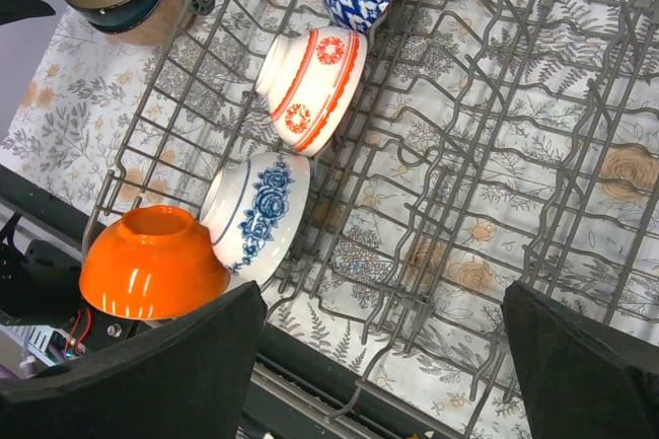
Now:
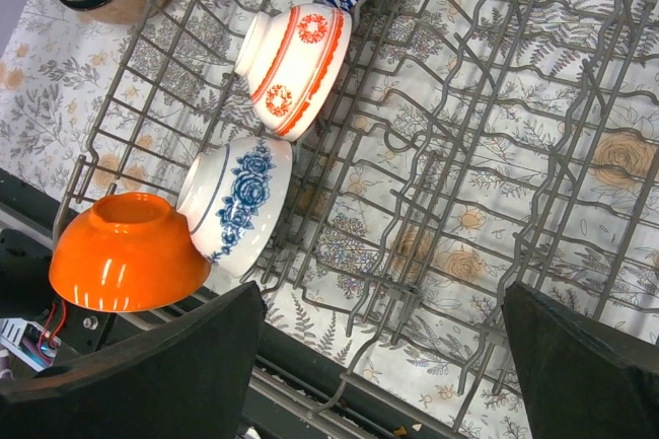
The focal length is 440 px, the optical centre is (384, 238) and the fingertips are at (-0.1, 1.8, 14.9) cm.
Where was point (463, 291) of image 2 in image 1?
[474, 301]
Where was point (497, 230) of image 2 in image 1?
[507, 242]
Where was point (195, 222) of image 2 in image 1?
[217, 234]
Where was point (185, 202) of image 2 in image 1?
[208, 215]
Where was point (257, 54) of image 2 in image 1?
[277, 74]
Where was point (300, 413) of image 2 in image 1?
[317, 417]
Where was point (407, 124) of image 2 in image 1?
[419, 139]
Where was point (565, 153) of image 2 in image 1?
[572, 168]
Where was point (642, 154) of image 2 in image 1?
[648, 168]
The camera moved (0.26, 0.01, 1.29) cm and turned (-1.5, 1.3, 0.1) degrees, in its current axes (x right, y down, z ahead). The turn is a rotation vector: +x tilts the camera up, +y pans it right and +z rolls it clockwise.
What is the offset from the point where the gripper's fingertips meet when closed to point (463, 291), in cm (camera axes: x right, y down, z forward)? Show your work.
In image 1: (474, 301)
Lens distortion: small
Without the rotation = (474, 301) rotated by (1.5, -1.3, -0.1) degrees = (463, 289)
Shift in y = 289 − 291 = -2 px, too small to triangulate
Depth ≈ 34.1 cm
Right of the camera = (x − centre x) × depth ÷ focal length = (463 − 384) × 34.1 ÷ 440 = 6.1 cm
Down from the camera = (y − centre y) × depth ÷ focal length = (291 − 238) × 34.1 ÷ 440 = 4.1 cm
From the fingertips = (right, down, depth) − fingertips = (6.1, 4.1, 34.1) − (-0.1, 1.8, 14.9) = (6.2, 2.3, 19.2) cm
Between the fingers? no
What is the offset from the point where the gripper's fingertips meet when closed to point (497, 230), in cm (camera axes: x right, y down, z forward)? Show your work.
In image 1: (507, 242)
Lens distortion: small
Without the rotation = (507, 242) rotated by (1.5, -1.3, -0.1) degrees = (496, 230)
Shift in x = 496 − 497 = -1 px, too small to triangulate
Depth ≈ 34.0 cm
Right of the camera = (x − centre x) × depth ÷ focal length = (497 − 384) × 34.0 ÷ 440 = 8.7 cm
Down from the camera = (y − centre y) × depth ÷ focal length = (230 − 238) × 34.0 ÷ 440 = -0.6 cm
From the fingertips = (right, down, depth) − fingertips = (8.7, -0.6, 34.0) − (-0.1, 1.8, 14.9) = (8.8, -2.4, 19.1) cm
Between the fingers? no
